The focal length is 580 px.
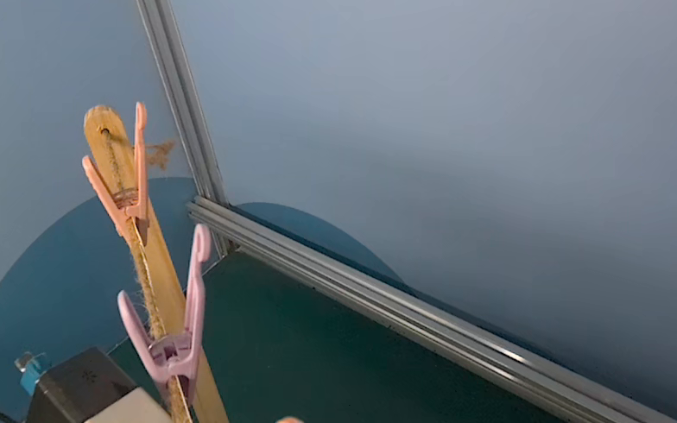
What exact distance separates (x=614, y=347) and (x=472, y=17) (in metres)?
0.325

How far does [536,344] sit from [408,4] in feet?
1.182

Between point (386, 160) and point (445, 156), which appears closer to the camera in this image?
point (445, 156)

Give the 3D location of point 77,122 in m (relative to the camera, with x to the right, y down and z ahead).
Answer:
(-0.355, -0.116, 0.737)

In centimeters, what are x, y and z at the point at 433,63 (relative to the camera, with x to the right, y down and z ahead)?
(8.0, -12.8, 58.9)

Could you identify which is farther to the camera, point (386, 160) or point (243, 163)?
point (243, 163)

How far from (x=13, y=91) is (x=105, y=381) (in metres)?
0.603

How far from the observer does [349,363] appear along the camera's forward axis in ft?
2.491

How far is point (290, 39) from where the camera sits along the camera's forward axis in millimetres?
679

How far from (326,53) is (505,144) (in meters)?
0.207

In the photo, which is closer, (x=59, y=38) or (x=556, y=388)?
(x=556, y=388)

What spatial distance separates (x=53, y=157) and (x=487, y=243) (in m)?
0.543

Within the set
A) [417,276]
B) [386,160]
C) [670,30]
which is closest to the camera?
[670,30]

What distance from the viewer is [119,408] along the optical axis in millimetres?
183

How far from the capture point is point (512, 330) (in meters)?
0.698

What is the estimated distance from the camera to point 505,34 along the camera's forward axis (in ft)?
1.765

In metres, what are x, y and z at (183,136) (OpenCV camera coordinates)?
(-0.243, -0.110, 0.876)

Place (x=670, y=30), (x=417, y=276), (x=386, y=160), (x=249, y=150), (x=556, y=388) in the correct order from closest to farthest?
1. (x=670, y=30)
2. (x=556, y=388)
3. (x=386, y=160)
4. (x=417, y=276)
5. (x=249, y=150)

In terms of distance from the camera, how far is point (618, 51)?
499 mm

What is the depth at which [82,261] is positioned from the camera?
31.06 inches

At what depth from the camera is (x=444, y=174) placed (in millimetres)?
647

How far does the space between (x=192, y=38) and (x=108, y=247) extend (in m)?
0.307

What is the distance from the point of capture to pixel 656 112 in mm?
505
